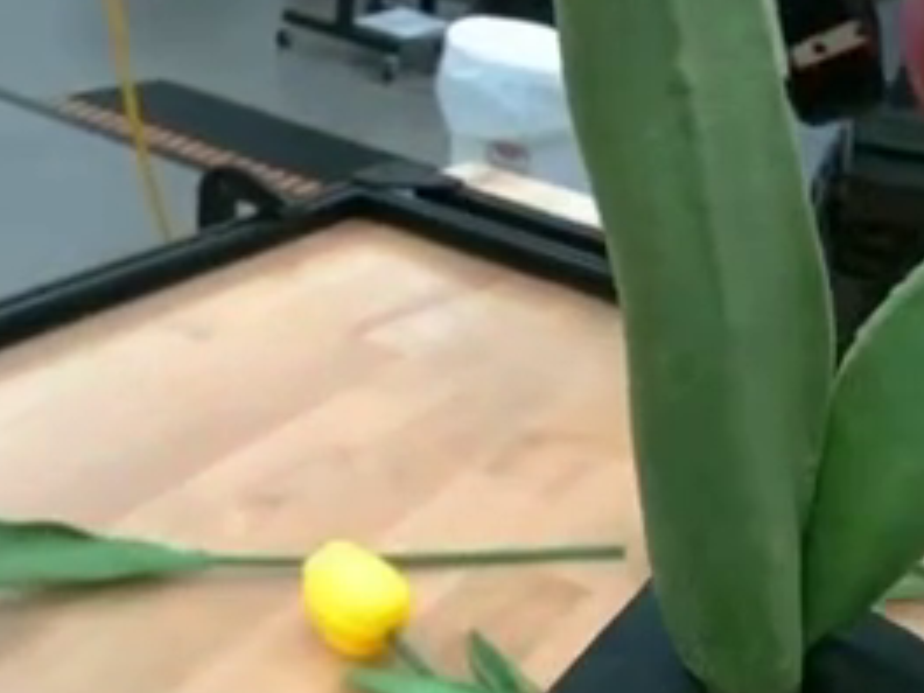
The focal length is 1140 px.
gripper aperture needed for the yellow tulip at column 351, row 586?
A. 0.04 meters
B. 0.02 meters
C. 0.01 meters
A.
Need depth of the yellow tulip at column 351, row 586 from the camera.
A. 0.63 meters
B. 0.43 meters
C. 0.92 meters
B.
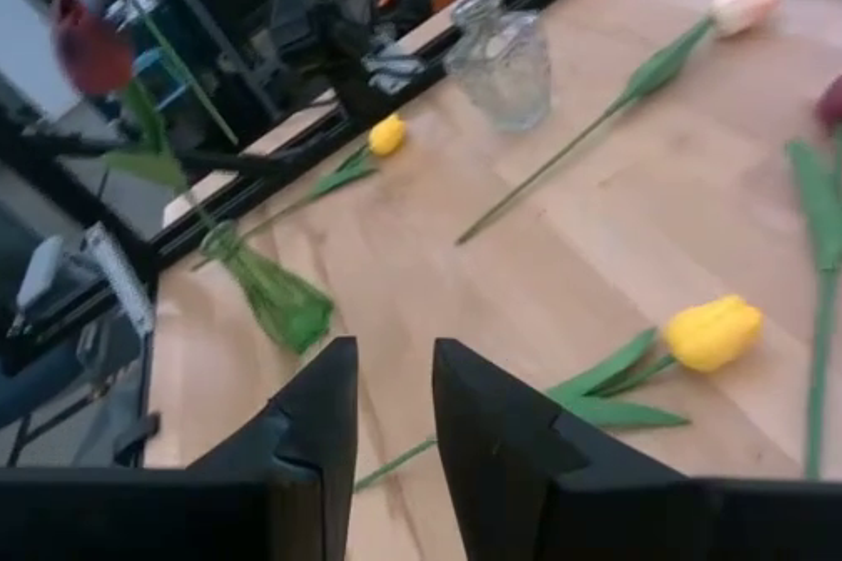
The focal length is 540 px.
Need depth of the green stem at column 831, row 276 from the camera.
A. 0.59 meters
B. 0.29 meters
B.
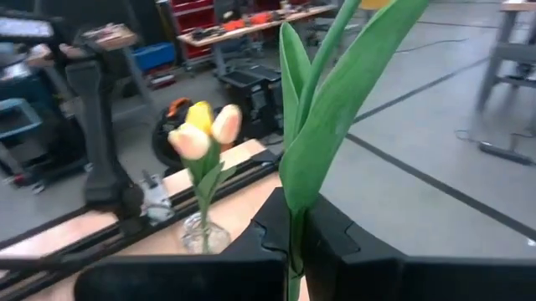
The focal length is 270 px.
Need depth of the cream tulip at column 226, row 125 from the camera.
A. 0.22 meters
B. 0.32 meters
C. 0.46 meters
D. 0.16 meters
B.
